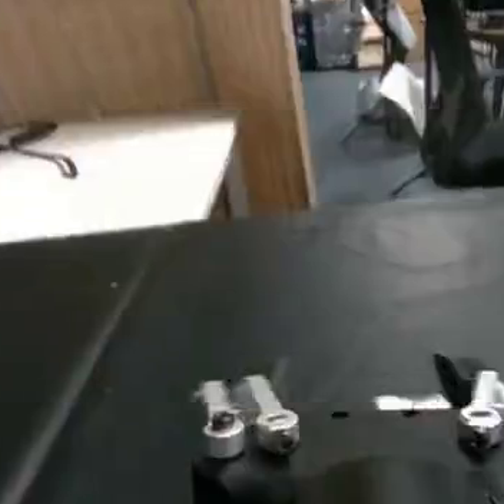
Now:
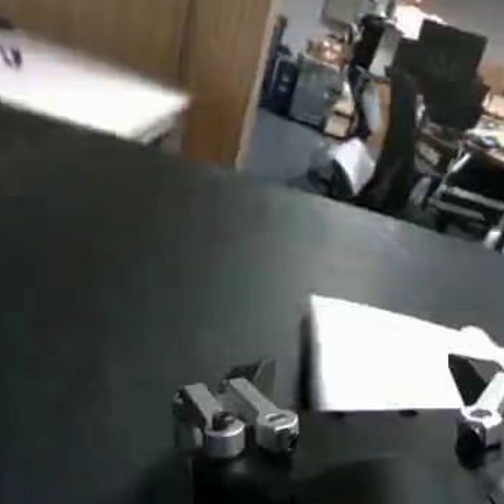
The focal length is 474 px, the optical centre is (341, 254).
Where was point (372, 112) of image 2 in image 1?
[401, 26]
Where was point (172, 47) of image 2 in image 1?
[193, 69]
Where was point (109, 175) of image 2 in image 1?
[210, 283]
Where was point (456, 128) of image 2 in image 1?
[502, 8]
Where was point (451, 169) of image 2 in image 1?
out of view
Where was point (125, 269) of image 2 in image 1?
hidden
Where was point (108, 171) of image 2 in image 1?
[206, 277]
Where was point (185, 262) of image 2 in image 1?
[340, 382]
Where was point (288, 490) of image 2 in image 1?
on the gripper
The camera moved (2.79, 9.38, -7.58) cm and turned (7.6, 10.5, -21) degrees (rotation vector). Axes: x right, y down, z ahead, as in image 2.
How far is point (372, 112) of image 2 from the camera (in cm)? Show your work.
In image 1: (401, 26)
Lens distortion: small
With the camera's turn undone = (401, 26) rotated by (-7.6, -10.5, 21) degrees = (376, 120)
Shift in y = 120 - 112 = 8 px, too small to triangulate
Estimated depth ≈ 402.9 cm
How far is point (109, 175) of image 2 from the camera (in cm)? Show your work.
In image 1: (210, 283)
Lens distortion: small
With the camera's turn undone = (210, 283) rotated by (-7.6, -10.5, 21) degrees = (96, 280)
Shift in y = 280 - 175 = 105 px
Pixels from centre = 280 - 254 = 26 px
Depth = (focal length * move down - pixels from centre * move ahead) / shift = (474 * 9.38 - 26 * (-7.58)) / 105 = (4446.12 - (-197.08)) / 105 = 4643.2 / 105 = 44.2 cm
